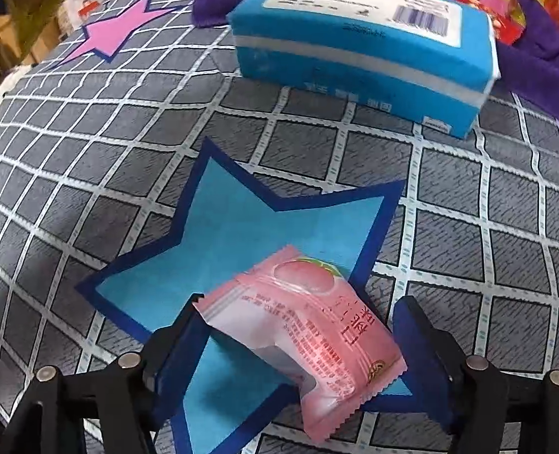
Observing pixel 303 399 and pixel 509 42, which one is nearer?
pixel 303 399

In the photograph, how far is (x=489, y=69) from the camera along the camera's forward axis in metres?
0.11

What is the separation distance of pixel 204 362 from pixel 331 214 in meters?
0.09

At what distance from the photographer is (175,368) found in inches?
3.08

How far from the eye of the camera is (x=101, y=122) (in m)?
0.20

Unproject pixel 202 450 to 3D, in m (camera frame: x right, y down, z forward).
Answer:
(-0.034, 0.092, 0.100)

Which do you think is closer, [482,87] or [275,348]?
[275,348]

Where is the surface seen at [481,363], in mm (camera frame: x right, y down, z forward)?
(54, 38, 64)

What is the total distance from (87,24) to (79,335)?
0.44 meters

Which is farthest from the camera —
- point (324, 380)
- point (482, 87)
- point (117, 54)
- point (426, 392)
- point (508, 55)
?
point (117, 54)

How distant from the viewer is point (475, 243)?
0.420 feet

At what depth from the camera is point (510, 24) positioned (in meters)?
0.17

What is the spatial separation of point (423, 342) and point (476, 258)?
7.1 cm

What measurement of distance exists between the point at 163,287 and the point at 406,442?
0.12 metres

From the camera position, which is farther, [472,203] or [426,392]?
[472,203]

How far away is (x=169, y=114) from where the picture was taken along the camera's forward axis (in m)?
0.19

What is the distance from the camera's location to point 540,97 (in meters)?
0.16

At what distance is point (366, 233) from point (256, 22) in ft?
0.44

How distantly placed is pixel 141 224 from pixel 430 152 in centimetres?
16.1

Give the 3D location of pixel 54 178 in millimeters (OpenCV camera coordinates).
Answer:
(-161, -33, 174)

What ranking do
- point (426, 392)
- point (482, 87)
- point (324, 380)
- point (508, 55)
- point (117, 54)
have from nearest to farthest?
1. point (426, 392)
2. point (324, 380)
3. point (482, 87)
4. point (508, 55)
5. point (117, 54)

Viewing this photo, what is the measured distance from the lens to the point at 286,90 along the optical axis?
0.607ft

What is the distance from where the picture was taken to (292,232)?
0.14 m
